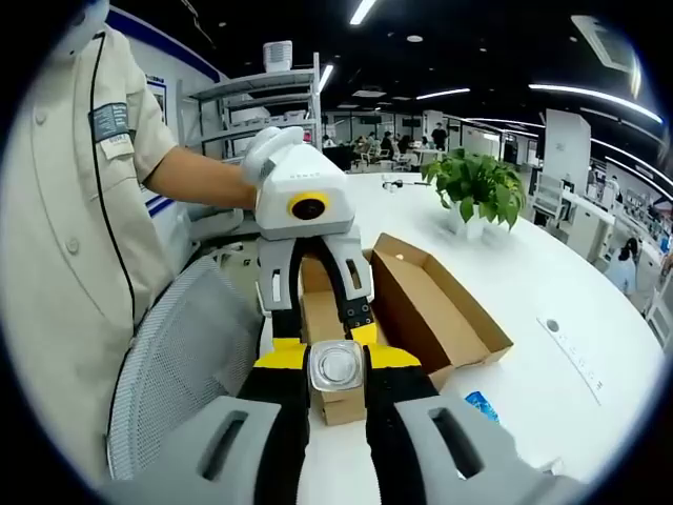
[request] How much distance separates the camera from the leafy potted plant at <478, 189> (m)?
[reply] 0.549 m
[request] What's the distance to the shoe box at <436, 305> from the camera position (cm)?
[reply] 34.5 cm
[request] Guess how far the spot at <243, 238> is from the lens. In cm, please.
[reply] 244.8 cm
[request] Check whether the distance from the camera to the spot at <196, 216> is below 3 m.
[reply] yes
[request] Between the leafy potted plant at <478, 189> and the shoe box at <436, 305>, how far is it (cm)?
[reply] 42.3 cm
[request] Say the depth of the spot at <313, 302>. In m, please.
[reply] 0.439 m
